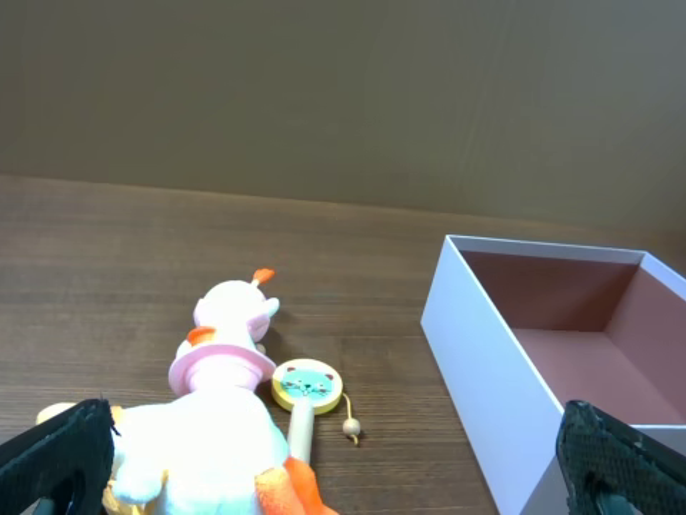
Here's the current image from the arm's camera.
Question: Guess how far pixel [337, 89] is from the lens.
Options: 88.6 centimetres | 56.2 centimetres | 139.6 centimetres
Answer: 56.2 centimetres

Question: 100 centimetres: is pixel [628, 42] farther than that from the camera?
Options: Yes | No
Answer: No

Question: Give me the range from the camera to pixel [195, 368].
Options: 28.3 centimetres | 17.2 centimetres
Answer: 28.3 centimetres

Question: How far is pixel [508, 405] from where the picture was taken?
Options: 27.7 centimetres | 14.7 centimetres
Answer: 27.7 centimetres

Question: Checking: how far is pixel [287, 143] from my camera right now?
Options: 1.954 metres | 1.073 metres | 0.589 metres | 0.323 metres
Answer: 0.589 metres

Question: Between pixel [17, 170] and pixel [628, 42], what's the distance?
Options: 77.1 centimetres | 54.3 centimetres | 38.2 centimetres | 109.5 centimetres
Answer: 77.1 centimetres

